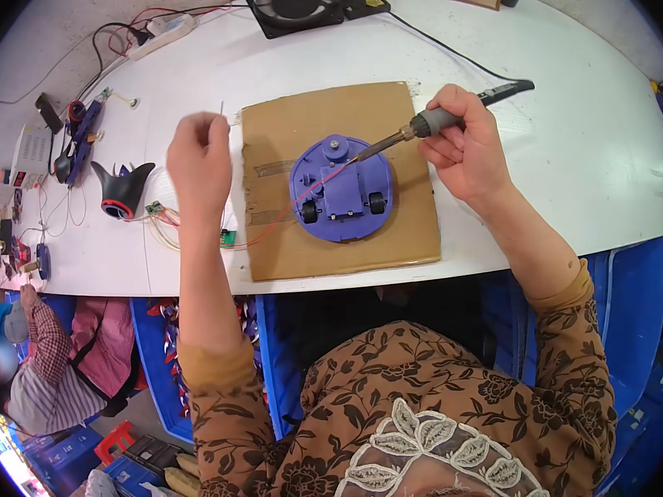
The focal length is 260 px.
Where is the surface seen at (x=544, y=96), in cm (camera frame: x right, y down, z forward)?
(34.2, -24.7, 24.2)

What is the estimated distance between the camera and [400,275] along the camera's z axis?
0.28 meters

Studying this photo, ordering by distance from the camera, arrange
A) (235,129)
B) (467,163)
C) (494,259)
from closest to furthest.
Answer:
(467,163)
(494,259)
(235,129)

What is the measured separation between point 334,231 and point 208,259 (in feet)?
0.43

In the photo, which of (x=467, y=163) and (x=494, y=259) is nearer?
(x=467, y=163)

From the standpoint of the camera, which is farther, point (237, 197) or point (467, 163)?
point (237, 197)

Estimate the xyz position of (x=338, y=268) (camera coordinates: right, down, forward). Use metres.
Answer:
(0.008, 0.022, 0.282)

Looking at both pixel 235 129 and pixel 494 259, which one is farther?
pixel 235 129

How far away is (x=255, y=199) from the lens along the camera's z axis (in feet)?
0.94

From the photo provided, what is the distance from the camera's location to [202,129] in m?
0.21

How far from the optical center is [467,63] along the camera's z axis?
0.26 m

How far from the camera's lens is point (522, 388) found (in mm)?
181

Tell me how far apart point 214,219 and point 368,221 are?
15.2cm

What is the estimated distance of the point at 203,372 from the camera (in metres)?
0.22

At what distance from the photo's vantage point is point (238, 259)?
29.5 cm

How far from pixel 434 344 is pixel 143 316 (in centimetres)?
67.9

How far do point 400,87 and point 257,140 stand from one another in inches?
7.46

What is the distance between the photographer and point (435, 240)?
10.56 inches

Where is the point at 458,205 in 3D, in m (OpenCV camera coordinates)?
(0.148, -0.051, 0.267)

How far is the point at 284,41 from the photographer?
0.27 m

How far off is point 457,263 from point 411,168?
4.83 inches

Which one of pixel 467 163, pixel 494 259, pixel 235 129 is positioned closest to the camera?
pixel 467 163

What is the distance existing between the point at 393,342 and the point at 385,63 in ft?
1.28
